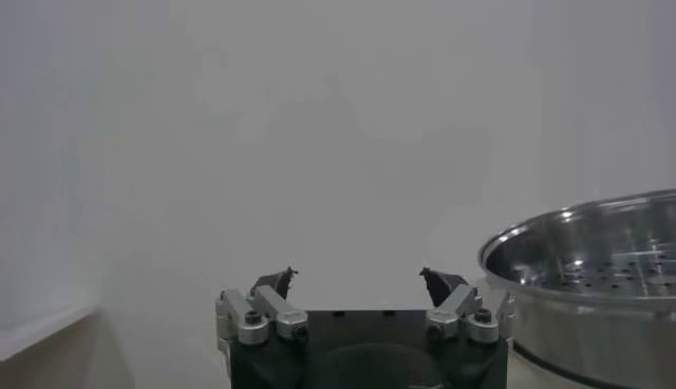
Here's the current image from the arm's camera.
Identify the one closer to the camera: the surface at <439, 167> or the surface at <530, 230>.
The surface at <530, 230>.

Does the camera see the surface at <584, 251> at a greater distance than the surface at <530, 173>? (yes/no)
No.

Between the surface at <530, 230> and the surface at <40, 218>, what's the distance?
82.1 cm.

Distance of the surface at <439, 167> relative to the surface at <321, 30>?
32.2 cm.

camera to the surface at <376, 207> distance pls
64.1 cm.

What distance separates the surface at <321, 30> from the camera?
60.6 cm.

